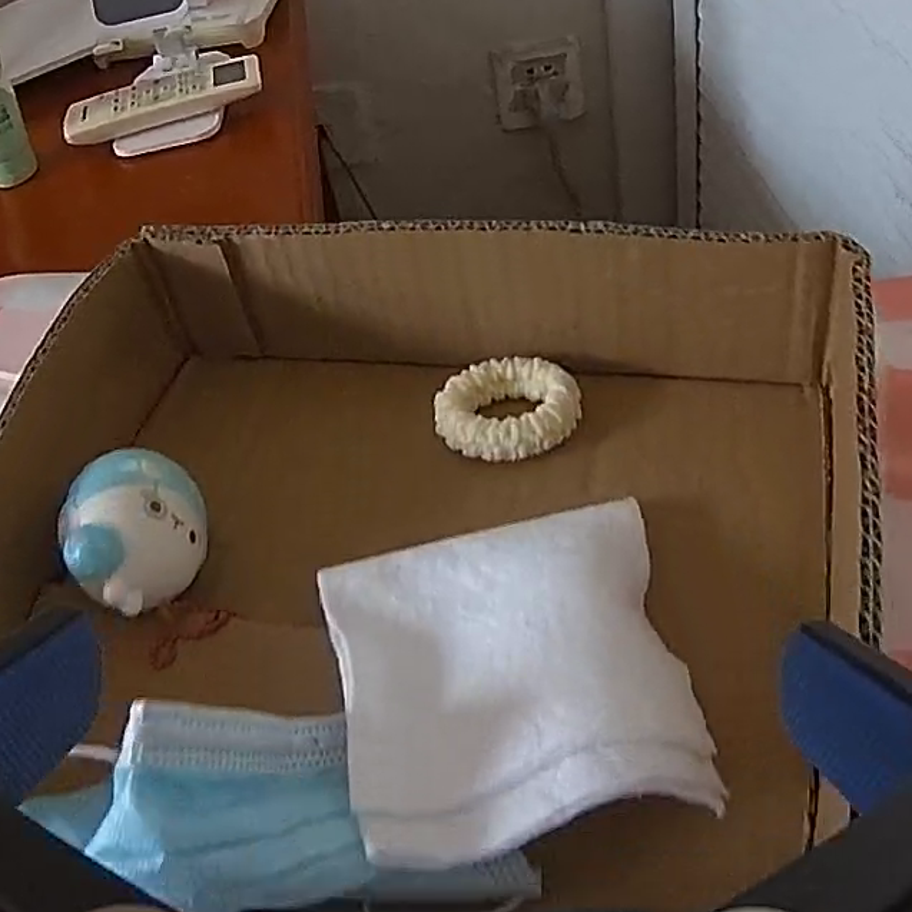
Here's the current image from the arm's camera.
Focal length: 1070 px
If this photo were rotated 180 degrees, which side would the blue face mask be on, right or left? Answer in JSON. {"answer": "right"}
If this photo were rotated 180 degrees, would the blue face mask end up left of centre? Answer in JSON. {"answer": "no"}
